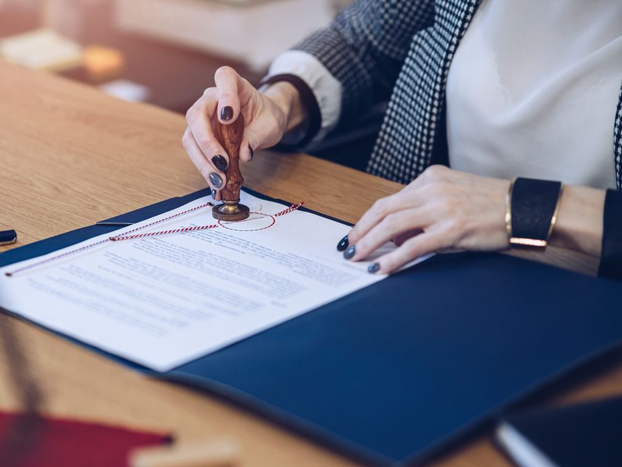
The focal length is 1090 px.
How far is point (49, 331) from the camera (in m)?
0.74
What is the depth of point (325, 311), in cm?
75.5
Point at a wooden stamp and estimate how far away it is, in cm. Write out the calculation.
Position in the image: (231, 172)
Edges: (231, 220), (239, 114)
Span in the image = sqrt((239 - 231)**2 + (220 - 114)**2) = 106 px
Real span ~ 8.9 cm
Distance = focal length * real span / span in the image = 1090 * 8.9 / 106 = 91.5 cm
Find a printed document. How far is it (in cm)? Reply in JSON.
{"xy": [182, 281], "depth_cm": 79.1}
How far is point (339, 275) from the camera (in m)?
0.81
